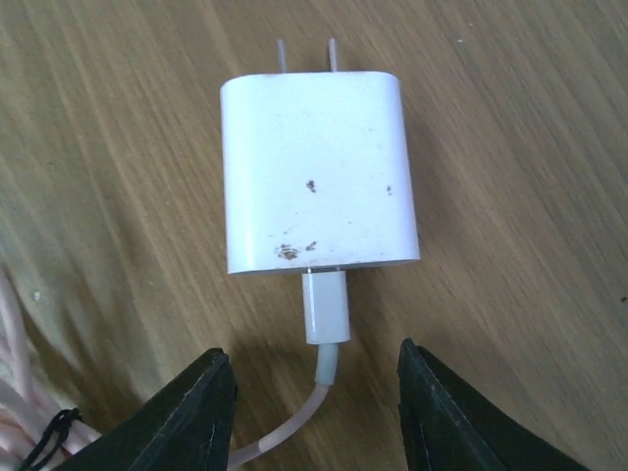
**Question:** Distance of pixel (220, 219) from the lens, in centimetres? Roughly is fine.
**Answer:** 10

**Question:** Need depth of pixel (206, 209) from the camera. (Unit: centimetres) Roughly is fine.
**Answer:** 10

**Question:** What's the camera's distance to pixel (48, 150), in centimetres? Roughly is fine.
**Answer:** 10

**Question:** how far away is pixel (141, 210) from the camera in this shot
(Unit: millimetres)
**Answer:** 102

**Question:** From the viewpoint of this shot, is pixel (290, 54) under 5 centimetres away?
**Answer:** no

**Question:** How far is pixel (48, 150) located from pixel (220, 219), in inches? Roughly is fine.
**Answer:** 2

